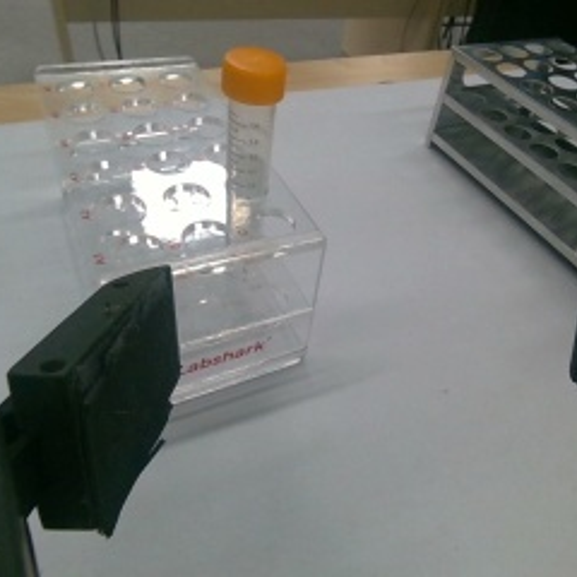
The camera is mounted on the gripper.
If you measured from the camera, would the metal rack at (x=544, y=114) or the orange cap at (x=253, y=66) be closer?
orange cap

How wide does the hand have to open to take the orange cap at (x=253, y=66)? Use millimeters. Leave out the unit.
20

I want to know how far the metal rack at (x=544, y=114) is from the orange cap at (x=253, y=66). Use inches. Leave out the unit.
7.8

